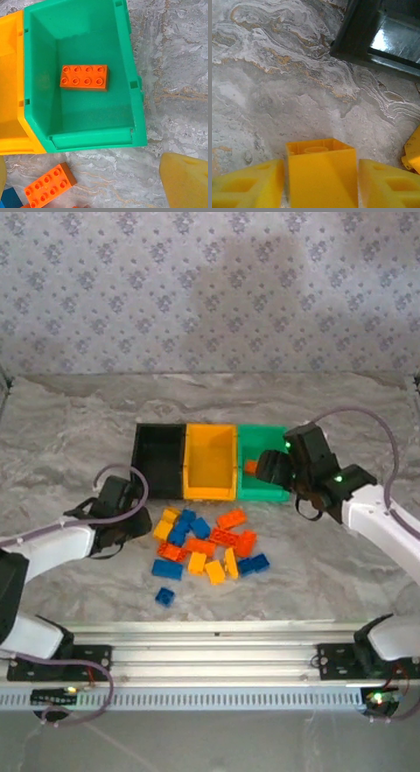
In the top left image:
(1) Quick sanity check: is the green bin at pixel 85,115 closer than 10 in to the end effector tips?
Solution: yes
